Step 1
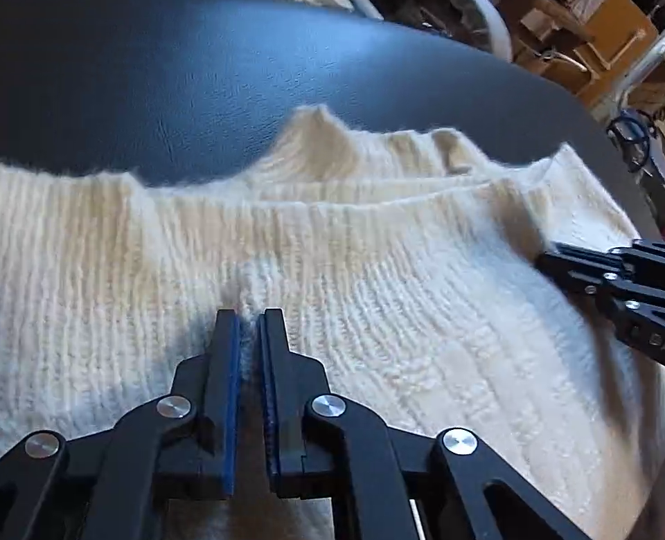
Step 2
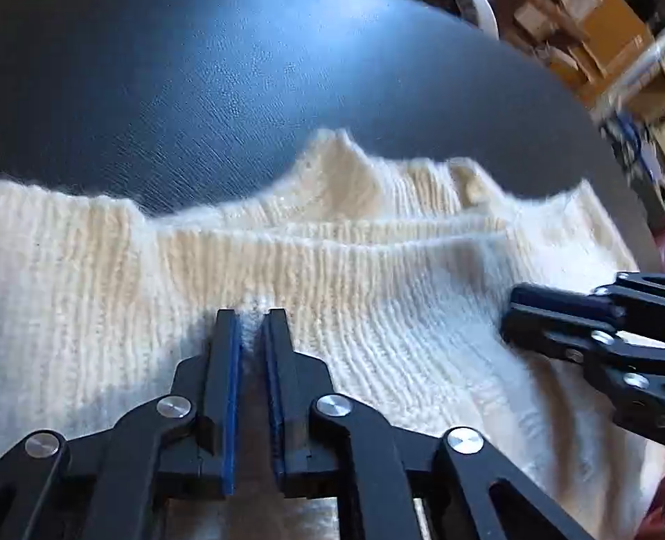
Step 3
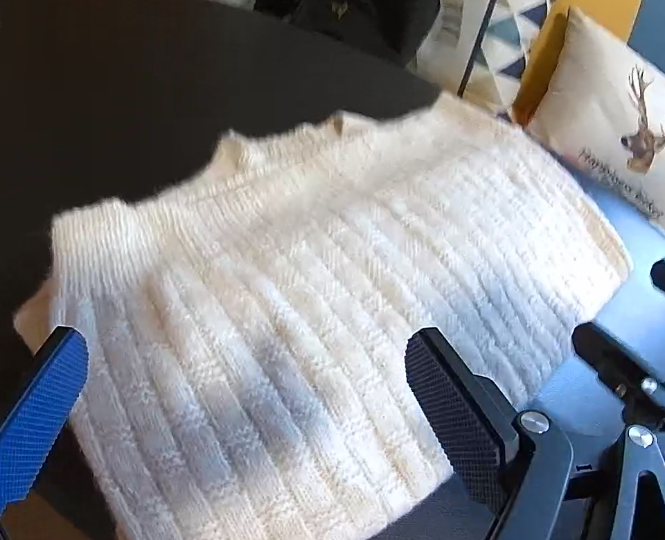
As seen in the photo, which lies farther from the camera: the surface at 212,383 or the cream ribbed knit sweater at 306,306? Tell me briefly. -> The cream ribbed knit sweater at 306,306 is further away.
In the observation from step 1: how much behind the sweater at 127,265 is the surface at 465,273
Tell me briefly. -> Estimated 66 millimetres.
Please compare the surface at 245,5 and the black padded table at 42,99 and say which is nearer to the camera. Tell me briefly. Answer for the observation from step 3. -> The black padded table at 42,99, it seems.
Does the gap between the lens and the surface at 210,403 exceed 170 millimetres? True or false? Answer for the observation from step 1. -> false
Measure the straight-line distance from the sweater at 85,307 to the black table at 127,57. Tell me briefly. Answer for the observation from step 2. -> Around 123 millimetres.
